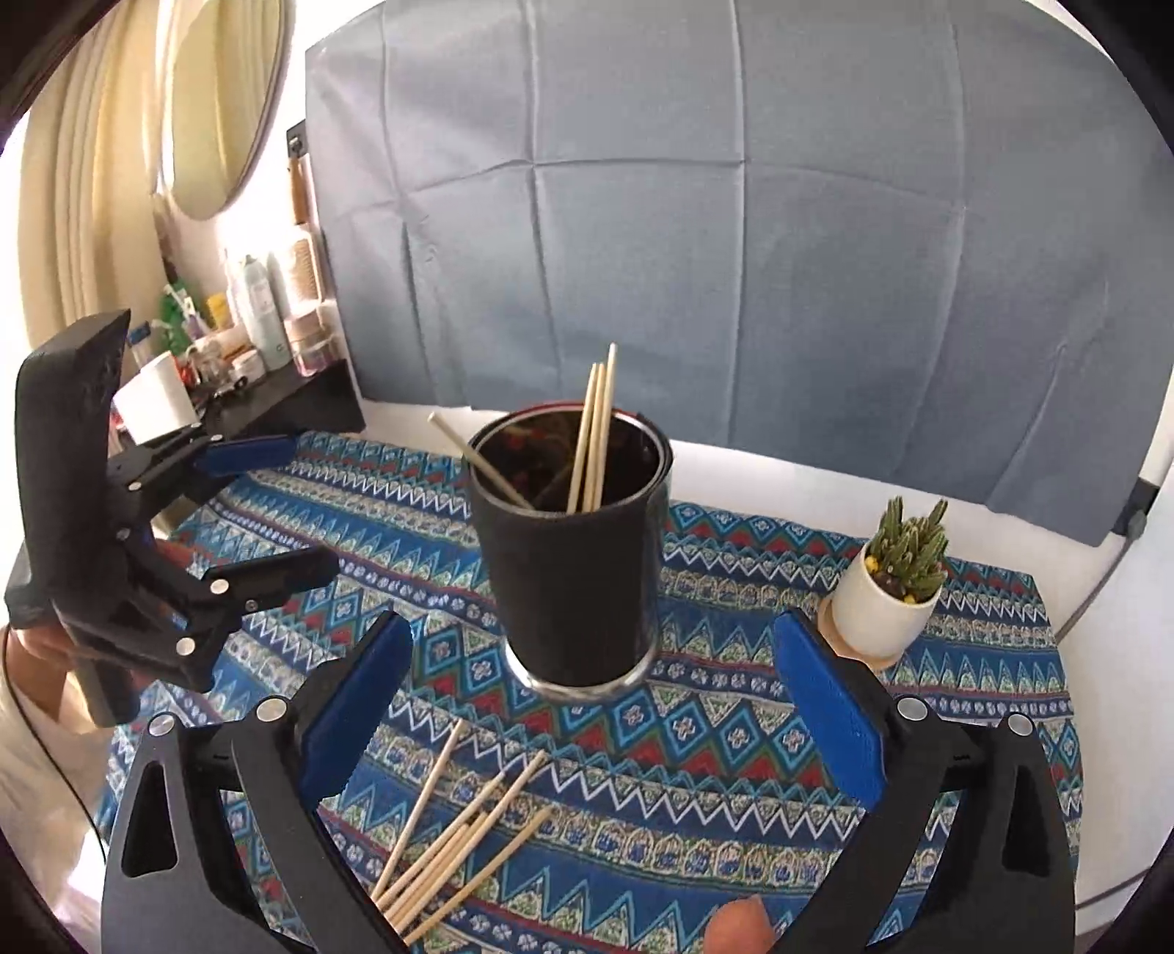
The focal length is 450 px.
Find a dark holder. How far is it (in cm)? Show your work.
Pixel: (577, 581)
Edge pixels: (481, 546), (661, 560)
Apparent size = sqrt((661 - 481)**2 + (560 - 546)**2) = 181 px
Physical size ~ 9.1 cm
Distance from the camera = focal length * physical size / apparent size = 450 * 9.1 / 181 = 22.6 cm
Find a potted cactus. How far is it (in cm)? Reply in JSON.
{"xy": [886, 597], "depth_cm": 23.7}
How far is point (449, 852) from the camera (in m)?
0.191
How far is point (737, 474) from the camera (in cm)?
49.6
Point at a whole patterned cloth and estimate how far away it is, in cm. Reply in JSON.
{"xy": [695, 796], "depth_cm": 22.0}
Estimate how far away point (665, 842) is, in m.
0.198
